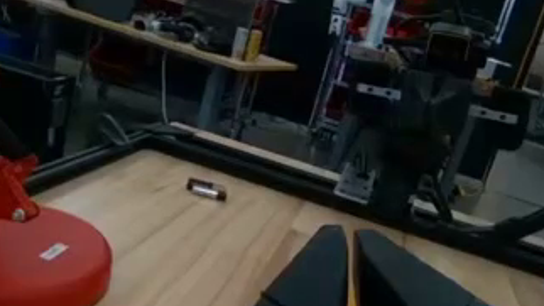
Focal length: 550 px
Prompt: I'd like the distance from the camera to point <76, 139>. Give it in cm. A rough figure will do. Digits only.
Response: 271

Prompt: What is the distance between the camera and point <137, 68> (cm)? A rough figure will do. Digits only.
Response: 341

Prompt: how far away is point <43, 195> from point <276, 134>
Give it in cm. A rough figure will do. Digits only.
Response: 298

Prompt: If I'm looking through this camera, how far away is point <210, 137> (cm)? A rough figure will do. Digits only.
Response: 89

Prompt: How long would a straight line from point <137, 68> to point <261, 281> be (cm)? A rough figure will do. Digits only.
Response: 307

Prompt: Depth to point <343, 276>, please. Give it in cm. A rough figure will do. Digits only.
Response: 8

